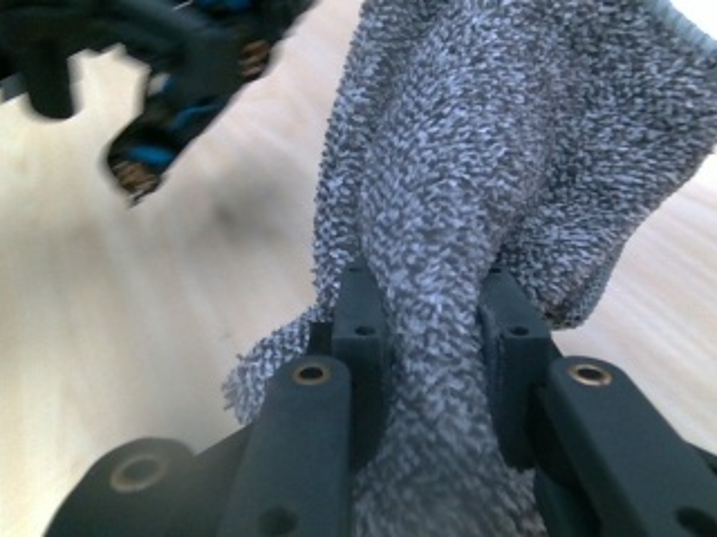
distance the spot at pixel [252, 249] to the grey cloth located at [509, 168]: 20 centimeters.
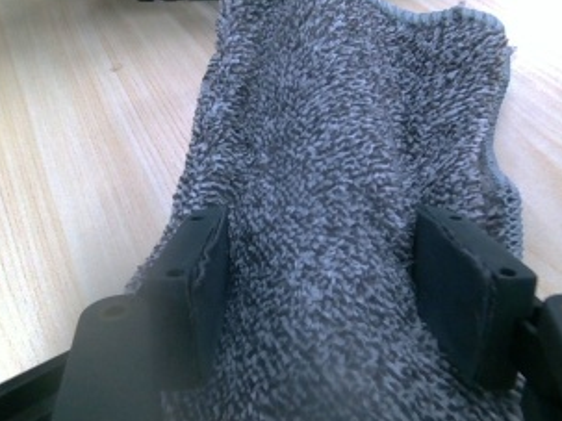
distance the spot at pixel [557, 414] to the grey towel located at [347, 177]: 6 centimeters.
